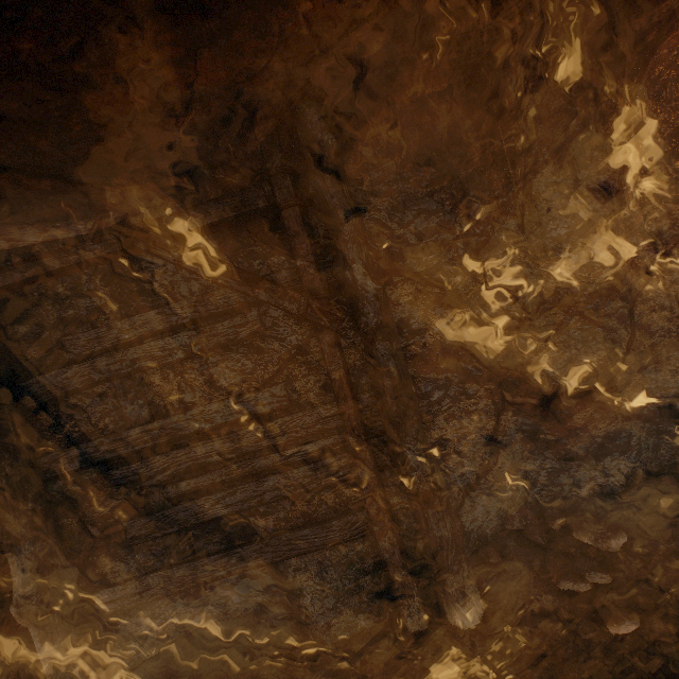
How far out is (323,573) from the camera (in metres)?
3.12

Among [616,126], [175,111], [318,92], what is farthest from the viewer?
[616,126]

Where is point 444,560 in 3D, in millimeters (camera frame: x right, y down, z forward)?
(869, 1839, 2822)

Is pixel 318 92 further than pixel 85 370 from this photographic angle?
No

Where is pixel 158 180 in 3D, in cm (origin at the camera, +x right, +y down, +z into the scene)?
(-171, -150, 321)

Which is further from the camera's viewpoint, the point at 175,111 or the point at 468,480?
the point at 468,480

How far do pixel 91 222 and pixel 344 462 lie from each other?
3543 mm

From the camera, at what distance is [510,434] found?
3.92 m

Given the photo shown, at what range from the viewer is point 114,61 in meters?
1.99

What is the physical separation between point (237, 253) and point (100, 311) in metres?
1.62

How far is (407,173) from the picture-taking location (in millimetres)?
3402

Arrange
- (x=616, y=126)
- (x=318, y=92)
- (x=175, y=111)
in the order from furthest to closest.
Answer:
(x=616, y=126) > (x=318, y=92) > (x=175, y=111)

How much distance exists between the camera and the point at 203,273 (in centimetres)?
274

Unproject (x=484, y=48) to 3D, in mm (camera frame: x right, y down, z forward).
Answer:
(1054, -2119, 2471)

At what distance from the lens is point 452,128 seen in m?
3.07

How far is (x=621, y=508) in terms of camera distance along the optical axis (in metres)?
3.63

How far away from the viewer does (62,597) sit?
2.97m

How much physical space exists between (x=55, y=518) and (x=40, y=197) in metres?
3.05

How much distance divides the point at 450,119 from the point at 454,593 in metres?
4.07

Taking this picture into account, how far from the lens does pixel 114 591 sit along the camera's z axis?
10.2 ft

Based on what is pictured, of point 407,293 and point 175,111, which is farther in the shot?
point 407,293

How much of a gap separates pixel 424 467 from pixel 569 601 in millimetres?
1632

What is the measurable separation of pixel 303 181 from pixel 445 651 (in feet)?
13.5
